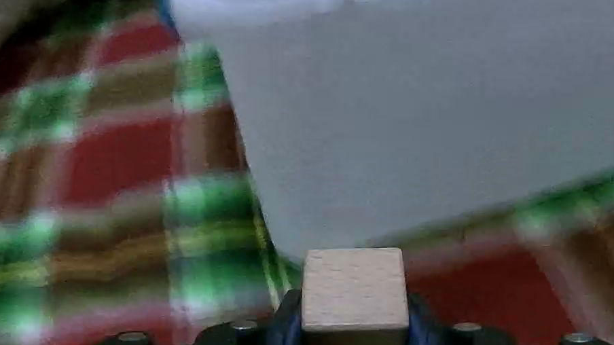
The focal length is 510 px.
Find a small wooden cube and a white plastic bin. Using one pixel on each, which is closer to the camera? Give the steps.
Small wooden cube: at (352, 290), depth ≈ 13.1 cm
White plastic bin: at (435, 48), depth ≈ 16.5 cm
Depths: 13.1 < 16.5
Closer to the camera: small wooden cube
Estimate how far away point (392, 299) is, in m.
0.128
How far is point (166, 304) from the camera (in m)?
0.225
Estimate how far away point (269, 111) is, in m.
0.171
